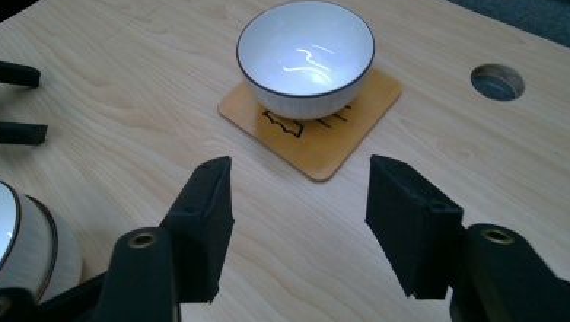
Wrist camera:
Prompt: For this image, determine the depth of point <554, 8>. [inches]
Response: Around 48.9 in.

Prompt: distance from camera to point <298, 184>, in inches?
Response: 11.2 in from the camera.

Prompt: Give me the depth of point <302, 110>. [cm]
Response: The depth is 25.5 cm.

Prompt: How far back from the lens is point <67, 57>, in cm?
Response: 38.0 cm, roughly.

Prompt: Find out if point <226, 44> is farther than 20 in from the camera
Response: Nope.

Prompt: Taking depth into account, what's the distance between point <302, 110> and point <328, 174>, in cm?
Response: About 6.4 cm.

